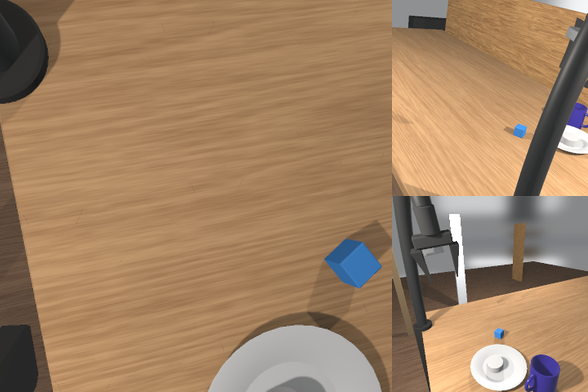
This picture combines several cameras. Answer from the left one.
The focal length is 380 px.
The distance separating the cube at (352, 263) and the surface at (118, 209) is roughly 23cm.
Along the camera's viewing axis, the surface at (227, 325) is 38cm out.
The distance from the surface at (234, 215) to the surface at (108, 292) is 14cm.
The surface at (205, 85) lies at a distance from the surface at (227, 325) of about 24cm.
